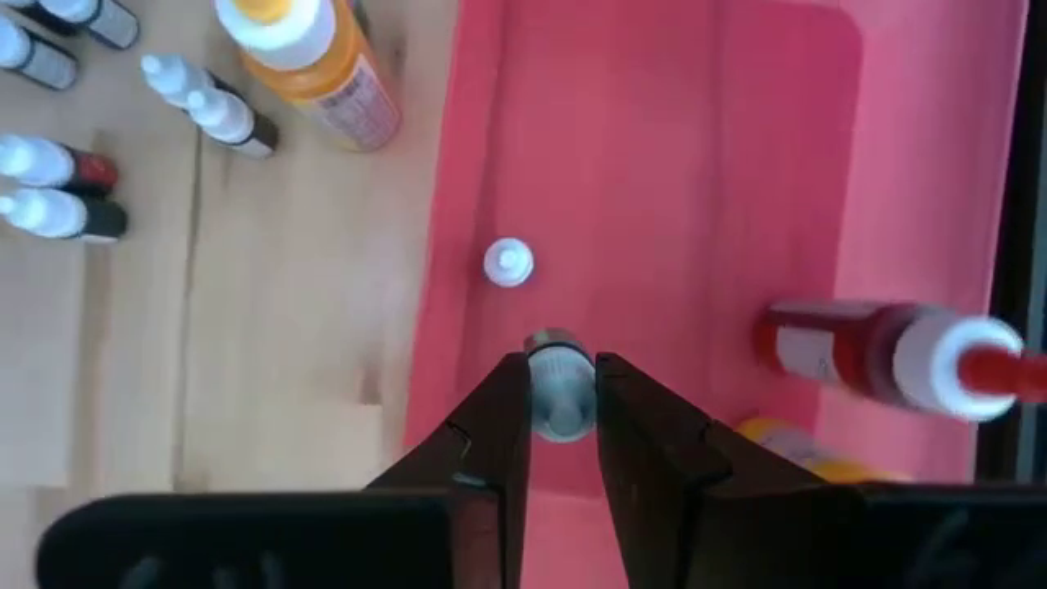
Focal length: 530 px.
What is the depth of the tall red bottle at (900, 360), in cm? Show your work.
Physical size ≈ 3.0 cm
Edges: (892, 402), (912, 304)
Size in the image = √((912 − 892)² + (402 − 304)²) = 100 px
Distance from the camera = focal length × physical size ÷ size in the image = 530 × 3.0 ÷ 100 = 15.9 cm
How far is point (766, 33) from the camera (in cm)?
23.8
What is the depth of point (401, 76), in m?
0.232
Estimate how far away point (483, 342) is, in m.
0.234
